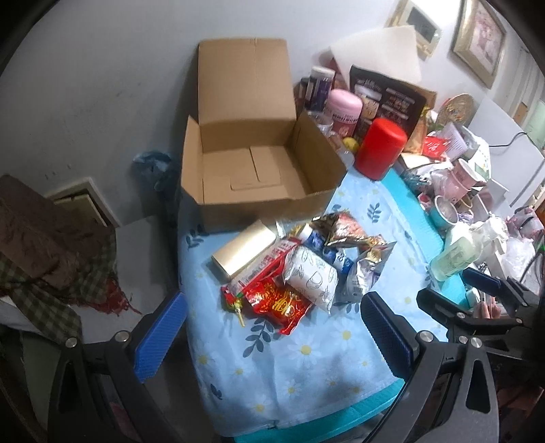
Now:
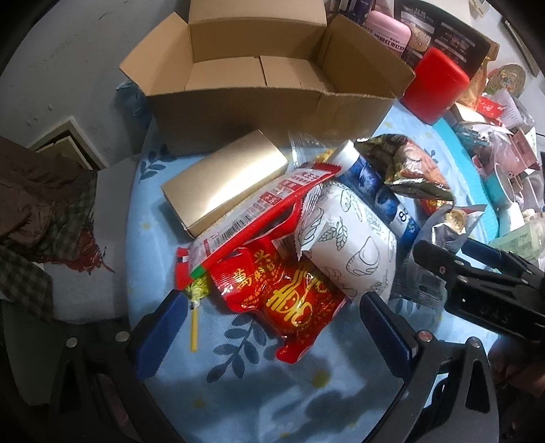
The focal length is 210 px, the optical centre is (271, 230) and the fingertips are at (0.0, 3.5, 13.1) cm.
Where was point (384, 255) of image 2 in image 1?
[325, 279]
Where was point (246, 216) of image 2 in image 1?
[259, 268]
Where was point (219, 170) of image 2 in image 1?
[242, 245]
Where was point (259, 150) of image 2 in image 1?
[259, 233]
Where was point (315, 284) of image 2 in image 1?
[294, 297]
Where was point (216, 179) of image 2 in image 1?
[240, 250]
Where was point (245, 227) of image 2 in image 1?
[259, 273]
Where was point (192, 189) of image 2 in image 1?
[229, 256]
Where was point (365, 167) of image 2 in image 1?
[315, 237]
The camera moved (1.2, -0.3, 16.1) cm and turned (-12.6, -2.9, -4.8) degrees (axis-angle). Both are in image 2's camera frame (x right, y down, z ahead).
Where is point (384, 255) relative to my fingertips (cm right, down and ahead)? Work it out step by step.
Match in image 1: (325, 279)
Lens distortion: too large to triangulate
Estimated depth ≈ 12.2 cm
Right of the camera ≈ 7.3 cm
Down from the camera ≈ 1.6 cm
Offset = (right, down, depth) - fingertips = (7.3, 1.6, 12.2) - (0.0, 3.5, 13.1) = (7.3, -1.9, -0.9) cm
Between the fingers? no
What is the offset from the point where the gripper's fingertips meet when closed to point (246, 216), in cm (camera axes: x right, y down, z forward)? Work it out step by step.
Match in image 1: (259, 268)
Lens distortion: too large to triangulate
Estimated depth ≈ 13.5 cm
Right of the camera = (x - centre x) * depth / focal length = (246 - 271) * 13.5 / 210 = -1.6 cm
Down from the camera = (y - centre y) * depth / focal length = (216 - 230) * 13.5 / 210 = -0.9 cm
Offset = (right, down, depth) - fingertips = (-1.6, -0.9, 13.5) - (0.0, 3.5, 13.1) = (-1.6, -4.4, 0.4) cm
Between the fingers? no
